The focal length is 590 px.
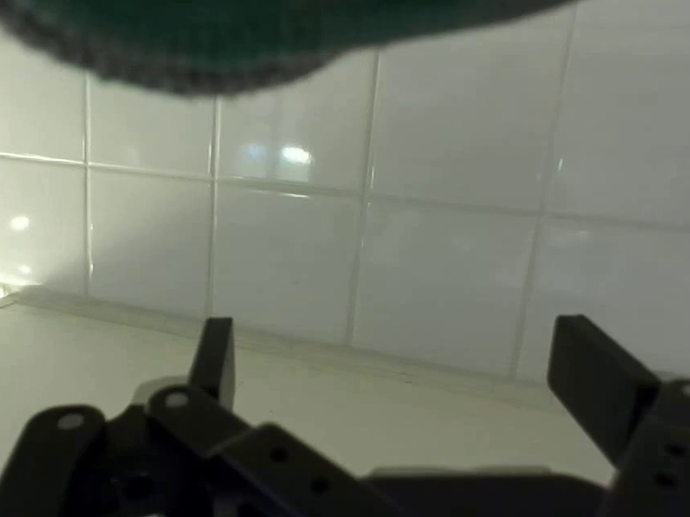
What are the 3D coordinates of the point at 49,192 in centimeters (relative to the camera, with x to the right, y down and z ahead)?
(-23.6, -5.3, 45.3)

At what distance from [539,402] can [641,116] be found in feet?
0.588

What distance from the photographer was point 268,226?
1.359 ft

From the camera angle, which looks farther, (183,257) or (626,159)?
(183,257)

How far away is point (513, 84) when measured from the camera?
360 millimetres

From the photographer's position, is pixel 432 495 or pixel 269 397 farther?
pixel 269 397

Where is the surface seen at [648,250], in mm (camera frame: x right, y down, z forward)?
(174, -5, 364)

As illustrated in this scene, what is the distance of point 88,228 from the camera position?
0.452 meters

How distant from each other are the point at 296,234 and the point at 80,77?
0.203 m

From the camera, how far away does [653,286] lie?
0.367m

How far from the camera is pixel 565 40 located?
0.350m

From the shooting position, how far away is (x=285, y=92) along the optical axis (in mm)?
391

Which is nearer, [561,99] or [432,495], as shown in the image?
[432,495]

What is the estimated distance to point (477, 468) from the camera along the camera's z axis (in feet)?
1.049

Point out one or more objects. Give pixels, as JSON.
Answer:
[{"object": "cloth", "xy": [250, 20]}]

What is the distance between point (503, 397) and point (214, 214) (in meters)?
0.231

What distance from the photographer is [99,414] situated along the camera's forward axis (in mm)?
103

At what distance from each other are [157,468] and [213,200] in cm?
32.7
